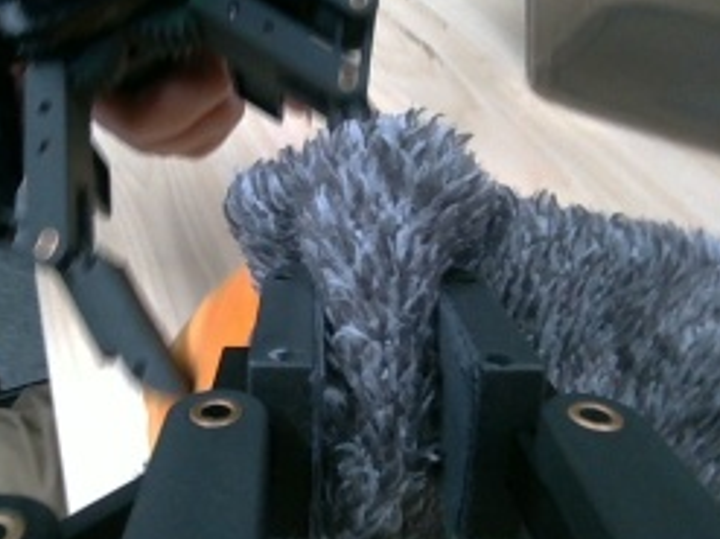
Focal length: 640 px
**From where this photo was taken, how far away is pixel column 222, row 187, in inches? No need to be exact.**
In this image, the depth of pixel column 222, row 187 is roughly 13 inches.

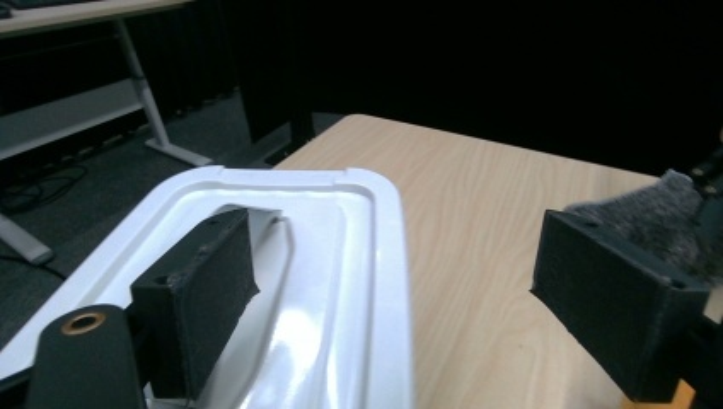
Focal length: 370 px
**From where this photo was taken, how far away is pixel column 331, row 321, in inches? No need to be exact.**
In this image, the depth of pixel column 331, row 321 is roughly 7 inches.

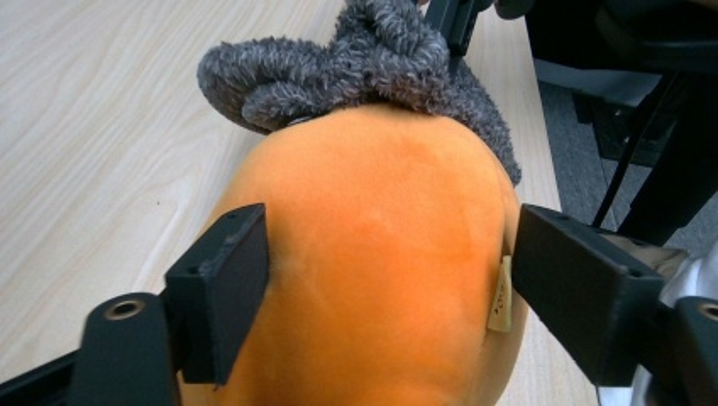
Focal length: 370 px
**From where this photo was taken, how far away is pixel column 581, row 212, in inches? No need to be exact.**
In this image, the depth of pixel column 581, row 212 is roughly 42 inches.

